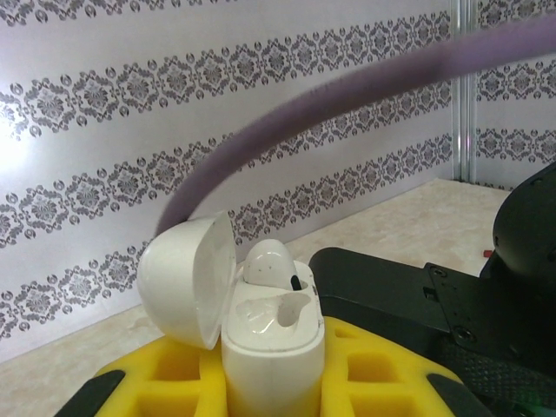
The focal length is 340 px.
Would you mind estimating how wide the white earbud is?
about 1.3 cm
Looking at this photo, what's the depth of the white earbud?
about 8.4 cm
